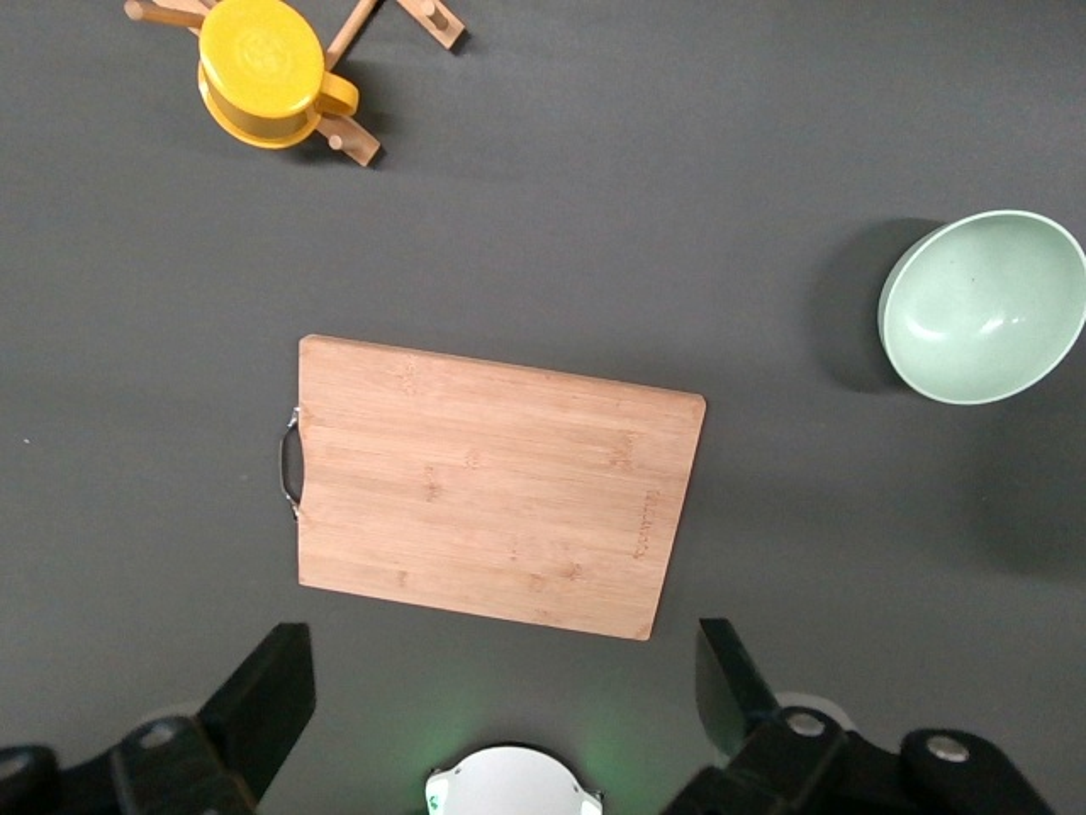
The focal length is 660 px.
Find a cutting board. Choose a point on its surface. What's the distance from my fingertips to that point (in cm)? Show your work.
Where the fingertips would meet: at (506, 663), depth ≈ 16.4 cm
Cutting board: at (499, 491), depth ≈ 56.3 cm
Forward = object depth - fingertip depth = 56.3 - 16.4 = 39.9 cm
Right of the fingertips ≈ -3.1 cm
Down from the fingertips ≈ 0.3 cm
Straight-line distance = √(forward² + right² + down²) = √(39.9² + (-3.1)² + 0.3²) = 40.0 cm
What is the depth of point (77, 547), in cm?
62.4
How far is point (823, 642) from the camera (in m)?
0.610
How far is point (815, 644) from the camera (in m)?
0.612
